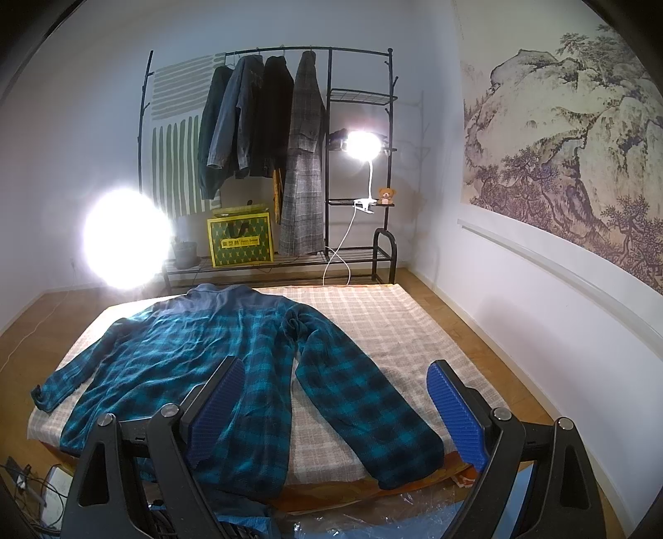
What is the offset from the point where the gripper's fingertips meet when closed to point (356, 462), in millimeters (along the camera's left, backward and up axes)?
(-33, -208, -238)

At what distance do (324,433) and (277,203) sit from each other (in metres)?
1.11

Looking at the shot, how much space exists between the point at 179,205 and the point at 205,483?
1.37 meters

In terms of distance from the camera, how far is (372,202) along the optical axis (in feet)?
4.10

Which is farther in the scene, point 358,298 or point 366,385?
point 358,298

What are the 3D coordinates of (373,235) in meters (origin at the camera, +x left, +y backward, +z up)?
(-0.274, -1.801, 0.377)

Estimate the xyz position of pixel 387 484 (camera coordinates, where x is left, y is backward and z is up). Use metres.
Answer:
(-0.088, -0.331, -0.331)

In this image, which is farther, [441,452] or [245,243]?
[245,243]

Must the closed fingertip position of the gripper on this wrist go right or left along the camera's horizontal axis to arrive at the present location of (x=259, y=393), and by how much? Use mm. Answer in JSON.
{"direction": "left", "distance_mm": 136}

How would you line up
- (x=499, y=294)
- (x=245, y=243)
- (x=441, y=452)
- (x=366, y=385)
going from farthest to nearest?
(x=245, y=243) > (x=499, y=294) > (x=366, y=385) > (x=441, y=452)

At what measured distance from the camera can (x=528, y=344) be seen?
2.779 feet

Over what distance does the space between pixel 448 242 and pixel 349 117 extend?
104.8cm

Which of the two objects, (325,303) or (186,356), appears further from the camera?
(325,303)

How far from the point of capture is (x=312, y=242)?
4.213ft

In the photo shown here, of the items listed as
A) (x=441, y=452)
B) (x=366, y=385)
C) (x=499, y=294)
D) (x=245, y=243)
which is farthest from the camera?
(x=245, y=243)

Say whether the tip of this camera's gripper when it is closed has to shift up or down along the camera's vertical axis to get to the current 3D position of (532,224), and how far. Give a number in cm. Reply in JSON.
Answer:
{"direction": "up", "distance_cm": 28.6}

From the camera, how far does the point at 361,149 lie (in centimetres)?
104.8

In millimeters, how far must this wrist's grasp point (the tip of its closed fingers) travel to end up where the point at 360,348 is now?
499

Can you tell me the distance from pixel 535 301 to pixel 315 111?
4.042ft

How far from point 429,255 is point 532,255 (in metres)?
0.95

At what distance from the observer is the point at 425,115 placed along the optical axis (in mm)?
1432

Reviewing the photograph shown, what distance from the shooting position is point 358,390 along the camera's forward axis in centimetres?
47.8

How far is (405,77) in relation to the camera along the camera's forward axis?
1.33 meters

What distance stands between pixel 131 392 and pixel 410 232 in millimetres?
1963

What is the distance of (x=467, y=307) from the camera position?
1.32 m

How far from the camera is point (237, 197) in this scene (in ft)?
4.50

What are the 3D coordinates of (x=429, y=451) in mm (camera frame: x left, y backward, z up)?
(-166, -359, -284)
